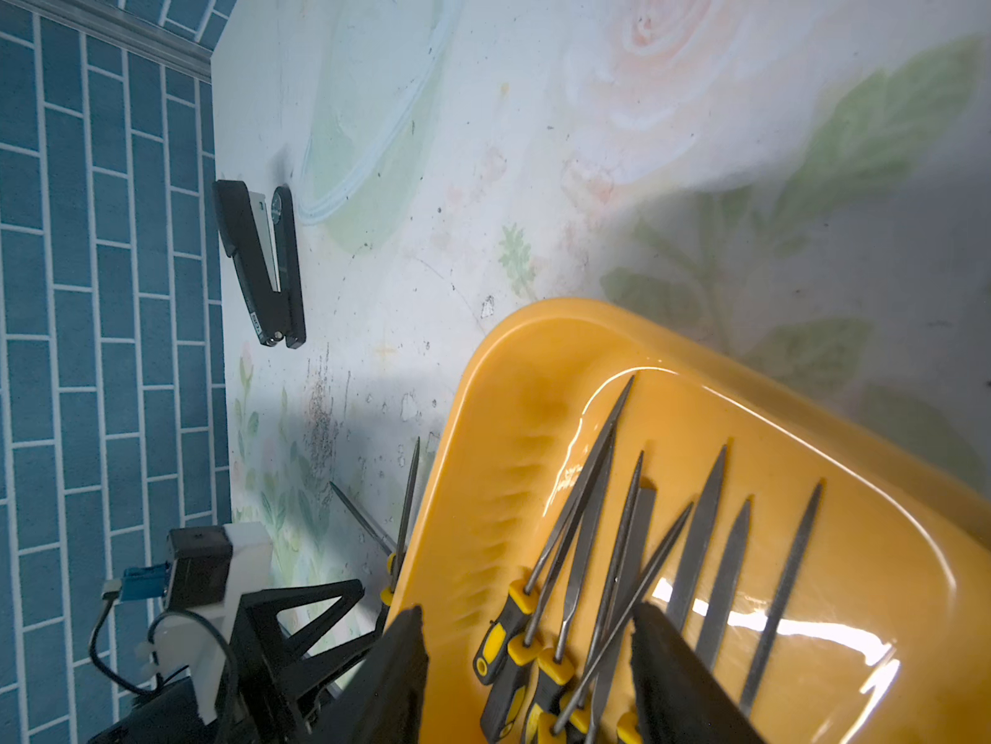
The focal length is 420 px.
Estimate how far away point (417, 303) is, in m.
0.283
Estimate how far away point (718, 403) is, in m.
0.153
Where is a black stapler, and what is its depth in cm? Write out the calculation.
Pixel: (248, 223)
Edge pixels: (252, 192), (269, 345)
Apparent span = sqrt((269 - 252)^2 + (345 - 192)^2) = 154 px
Physical span ≈ 14.1 cm
Distance = focal length * physical span / apparent span = 420 * 14.1 / 154 = 38.5 cm
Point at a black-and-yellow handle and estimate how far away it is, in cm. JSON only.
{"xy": [508, 626], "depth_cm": 21.1}
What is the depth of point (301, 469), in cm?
42.8
